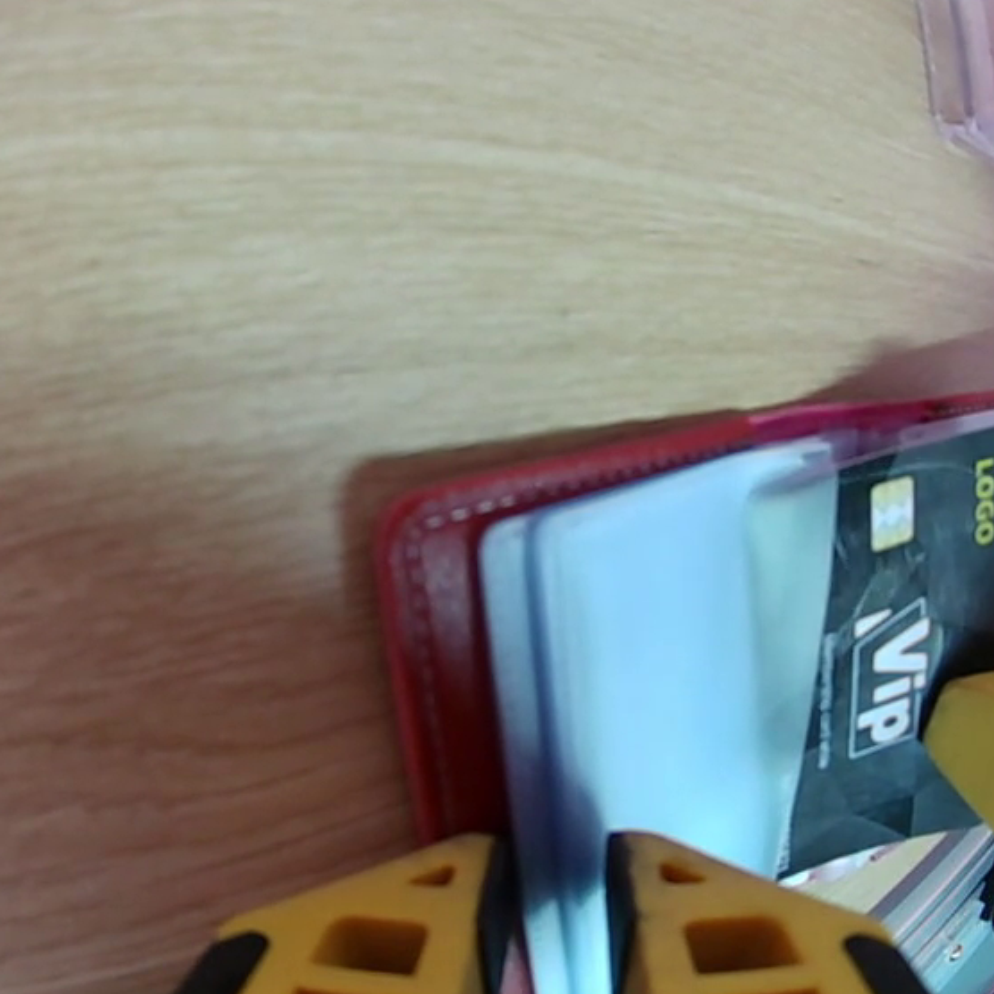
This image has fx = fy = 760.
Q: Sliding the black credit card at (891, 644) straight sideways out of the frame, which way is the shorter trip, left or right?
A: right
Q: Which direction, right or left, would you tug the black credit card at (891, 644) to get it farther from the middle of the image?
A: right
